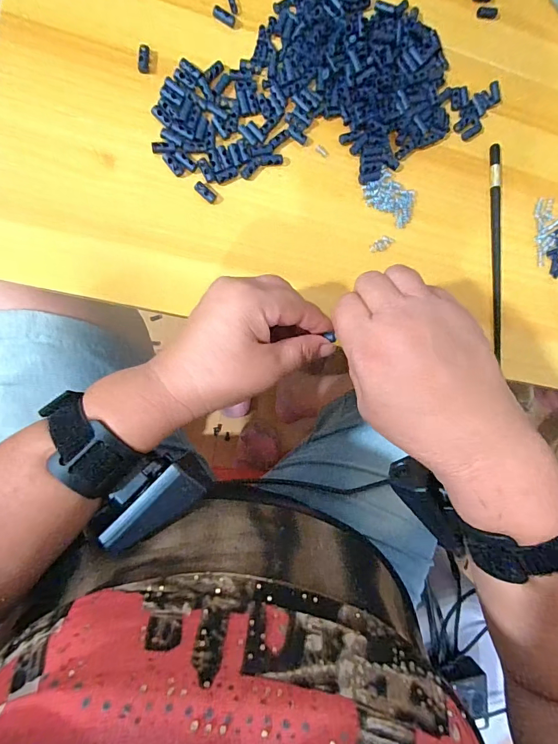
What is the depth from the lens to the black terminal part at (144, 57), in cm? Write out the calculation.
Edge pixels: (145, 44), (143, 74)
True size across the view ≈ 2.3 cm
Size in the image = √((145 − 143)² + (74 − 44)²) = 30 px
Focal length ≈ 400 px
Depth = focal length × true size ÷ size in the image = 400 × 2.3 ÷ 30 = 30.7 cm
